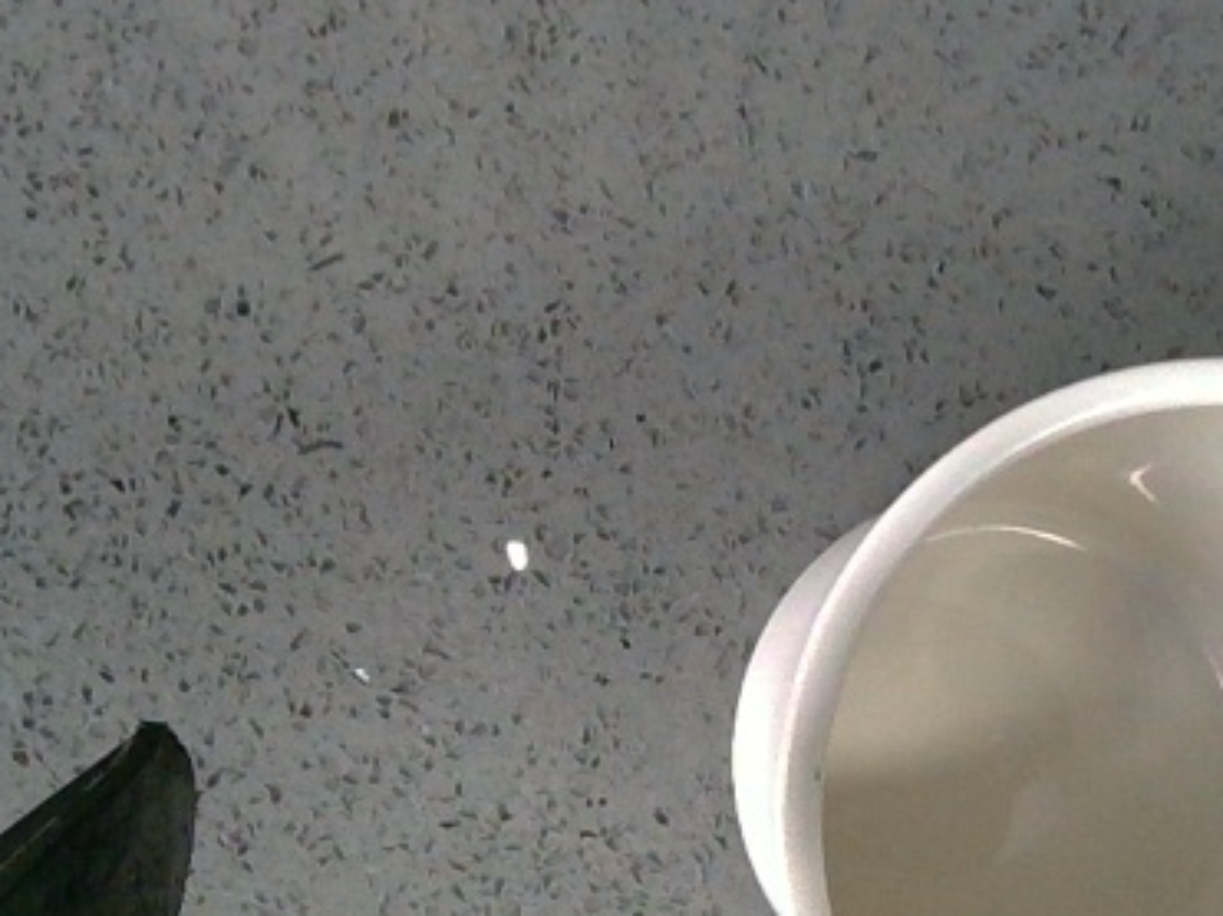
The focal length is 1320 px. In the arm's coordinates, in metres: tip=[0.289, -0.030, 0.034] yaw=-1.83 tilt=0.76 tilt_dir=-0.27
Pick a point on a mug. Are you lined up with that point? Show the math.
Mug: pixel (1178, 565)
Where the gripper would land if it went straight down: (630, 800)
Gap right in the picture ≈ 0.082 m
Gap up in the picture ≈ 0.036 m
Picture right, in the arm's axes = (cos(yaw), sin(yaw)) = (cos(-1.83), sin(-1.83)) = (-0.256, -0.967)
Picture up, in the arm's axes = (-sin(yaw), cos(yaw)) = (0.967, -0.256)
Move = gap right * picture right + gap up * picture up = 0.082 * (-0.256, -0.967) + 0.036 * (0.967, -0.256) = (0.014, -0.089) m
Goal = tip + move = (0.289, -0.030) + (0.014, -0.089) = (0.303, -0.119) m
Length of the move = sqrt(0.014^2 + (-0.089)^2) = 0.090 m
Lined up (within 0.02 m)? 0.090 >= 0.02, so no
